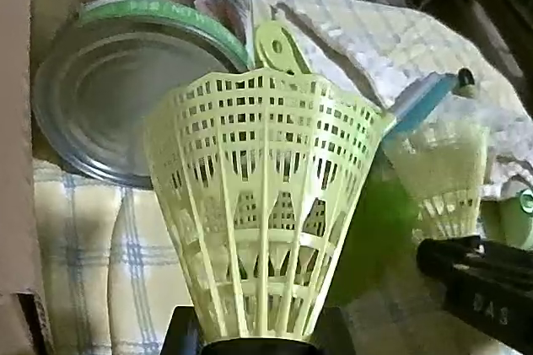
Q: Estimate the physical length of the yellow shuttlecock at (439, 163) from the picture.
A: around 6.8 centimeters
Q: Estimate the distance between the camera and the yellow shuttlecock at (439, 163).
A: around 26.1 centimeters
